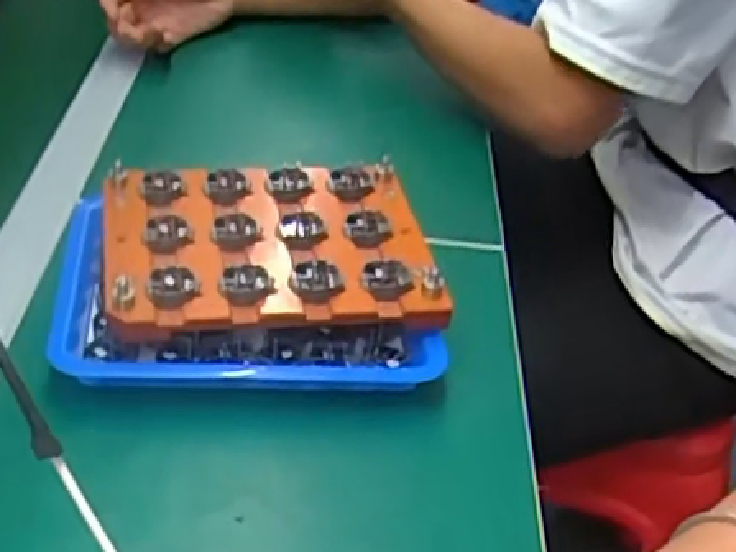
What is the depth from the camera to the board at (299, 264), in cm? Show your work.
Edge pixels: (102, 255), (430, 249)
True span across the line of sight ≈ 19.4 cm
Apparent span = √((430 − 102)² + (255 − 249)²) = 328 px
Focal length ≈ 940 px
Depth = focal length × true span / apparent span = 940 × 19.4 / 328 = 55.6 cm
